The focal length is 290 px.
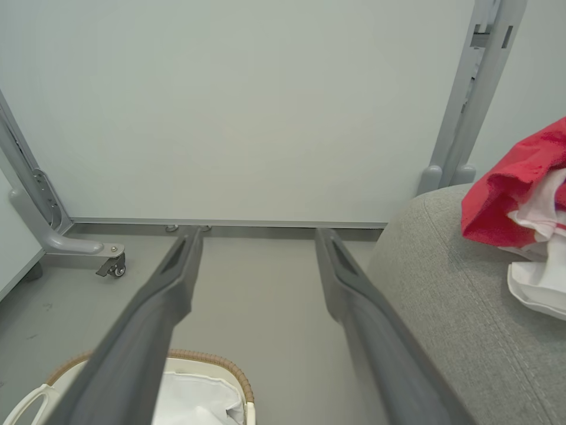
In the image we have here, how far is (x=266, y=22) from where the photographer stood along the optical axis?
0.505 m

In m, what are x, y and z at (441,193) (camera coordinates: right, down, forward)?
(0.205, -0.024, 0.398)

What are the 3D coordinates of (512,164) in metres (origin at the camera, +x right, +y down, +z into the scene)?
(0.176, -0.037, 0.238)

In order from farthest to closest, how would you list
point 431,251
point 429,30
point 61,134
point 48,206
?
point 48,206 > point 61,134 > point 429,30 > point 431,251

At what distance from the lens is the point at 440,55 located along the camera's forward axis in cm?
53.9

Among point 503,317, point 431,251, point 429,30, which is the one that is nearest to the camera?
point 503,317

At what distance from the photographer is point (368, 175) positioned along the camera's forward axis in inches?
26.75

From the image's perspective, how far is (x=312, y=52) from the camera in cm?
53.5

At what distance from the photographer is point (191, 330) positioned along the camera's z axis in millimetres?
585

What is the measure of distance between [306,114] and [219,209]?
32.3cm

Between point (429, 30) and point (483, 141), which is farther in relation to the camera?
point (483, 141)

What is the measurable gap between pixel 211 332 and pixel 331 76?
562mm

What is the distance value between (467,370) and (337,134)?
48.1cm

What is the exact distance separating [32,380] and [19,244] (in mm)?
300

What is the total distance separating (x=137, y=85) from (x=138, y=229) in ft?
1.513

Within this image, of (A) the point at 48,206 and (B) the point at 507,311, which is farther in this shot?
(A) the point at 48,206

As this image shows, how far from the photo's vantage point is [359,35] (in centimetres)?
51.9

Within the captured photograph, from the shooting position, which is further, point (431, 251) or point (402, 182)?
point (402, 182)

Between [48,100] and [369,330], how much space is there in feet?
2.604

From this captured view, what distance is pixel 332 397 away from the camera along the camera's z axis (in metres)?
0.494

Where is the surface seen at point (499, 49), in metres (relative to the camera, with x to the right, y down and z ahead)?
(0.379, -0.287, 0.533)

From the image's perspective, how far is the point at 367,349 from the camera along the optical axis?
6.8cm

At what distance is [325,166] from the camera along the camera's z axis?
2.194 ft
